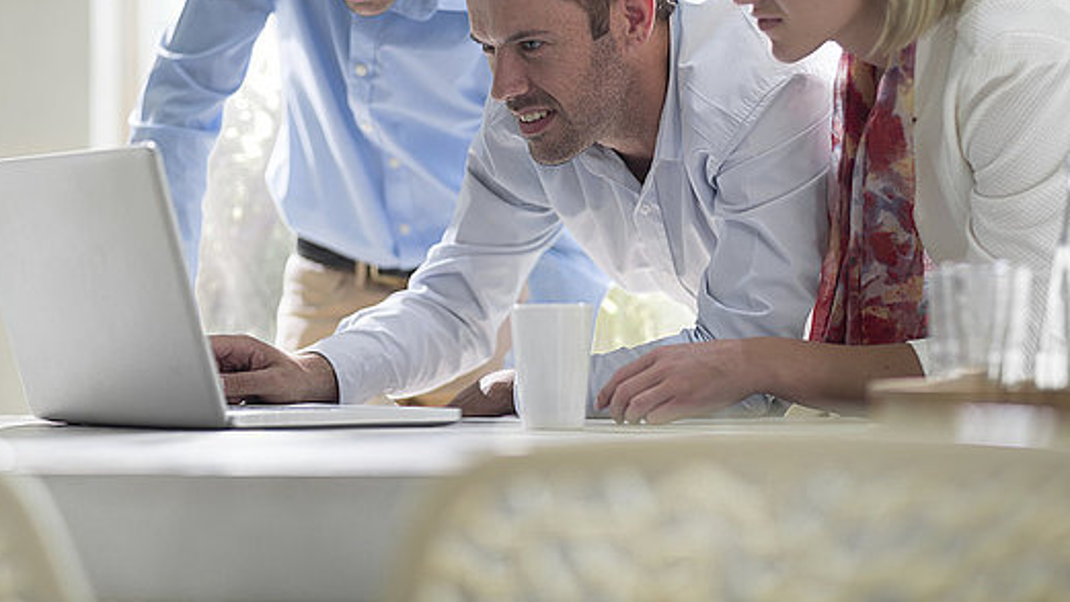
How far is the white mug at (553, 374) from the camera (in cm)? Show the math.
Opposite edges: (552, 303), (556, 429)
Actual span ≈ 10.4 cm
Span in pixels = √((556 - 552)² + (429 - 303)²) = 126 px
Focal length ≈ 3200 px
Distance = focal length · actual span / span in pixels = 3200 · 10.4 / 126 = 264.1 cm
